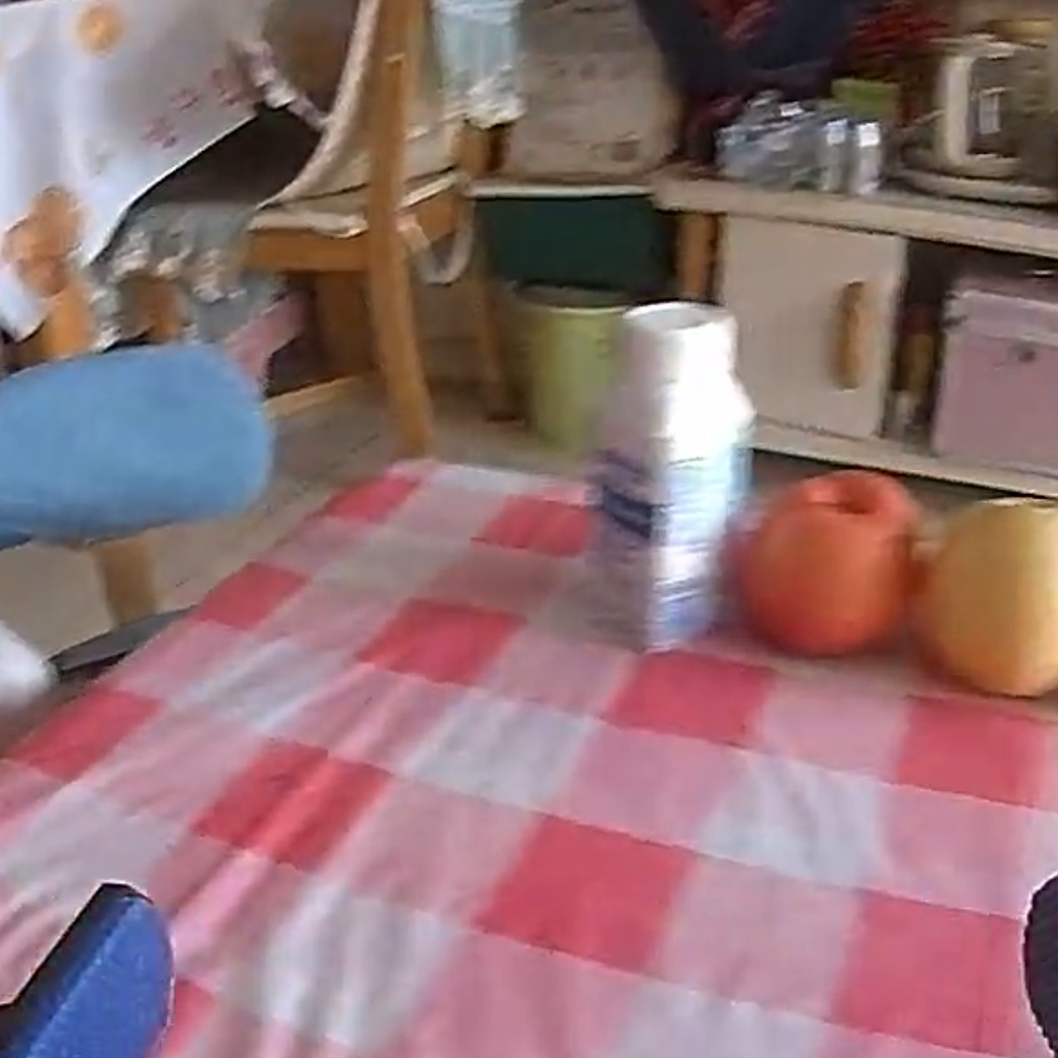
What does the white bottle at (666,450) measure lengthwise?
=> I'd put the white bottle at (666,450) at 0.141 m.
